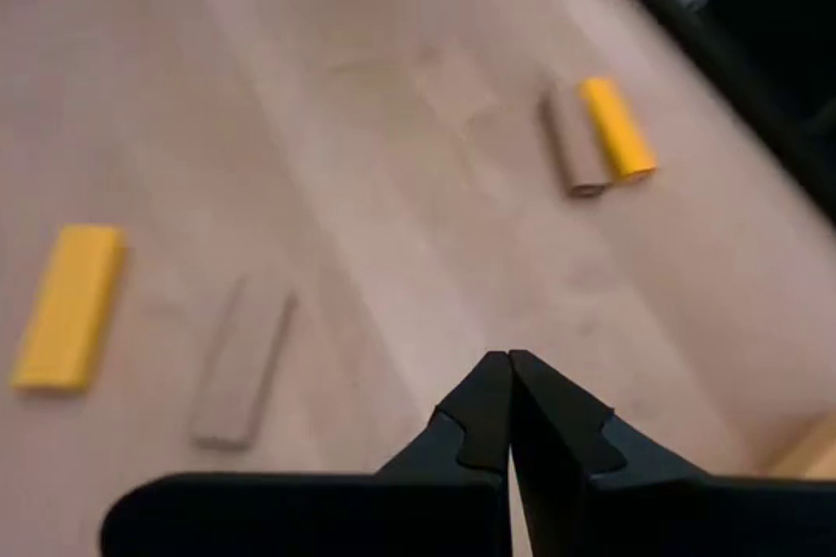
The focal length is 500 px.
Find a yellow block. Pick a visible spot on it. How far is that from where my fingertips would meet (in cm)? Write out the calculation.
Where the fingertips would meet: at (511, 366), depth ≈ 10.9 cm
Yellow block: at (54, 365), depth ≈ 20.2 cm
Ahead = object depth - fingertip depth = 20.2 - 10.9 = 9.3 cm
Right of the fingertips ≈ -17.7 cm
Down from the fingertips ≈ 1.6 cm
Distance = sqrt(ahead^2 + right^2 + down^2) = sqrt(9.3^2 + (-17.7)^2 + 1.6^2) = 20.1 cm
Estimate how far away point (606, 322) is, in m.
0.271
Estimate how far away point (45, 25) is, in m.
0.285
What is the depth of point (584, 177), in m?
0.293
